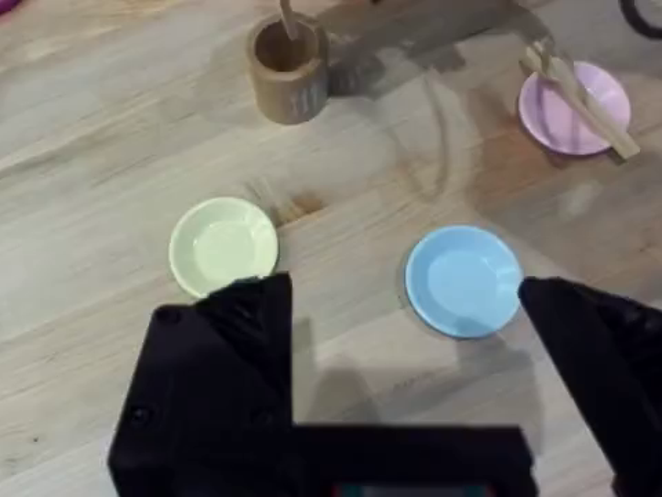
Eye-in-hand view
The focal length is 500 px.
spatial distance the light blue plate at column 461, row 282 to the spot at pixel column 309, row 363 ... 12 centimeters
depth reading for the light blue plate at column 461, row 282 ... 36 centimeters
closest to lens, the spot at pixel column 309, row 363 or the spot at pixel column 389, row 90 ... the spot at pixel column 309, row 363
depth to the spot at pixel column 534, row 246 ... 37 centimeters
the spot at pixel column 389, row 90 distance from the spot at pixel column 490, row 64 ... 8 centimeters
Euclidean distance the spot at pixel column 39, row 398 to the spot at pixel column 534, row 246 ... 37 centimeters
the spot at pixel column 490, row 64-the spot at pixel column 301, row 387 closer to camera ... the spot at pixel column 301, row 387
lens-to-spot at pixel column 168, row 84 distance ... 41 centimeters
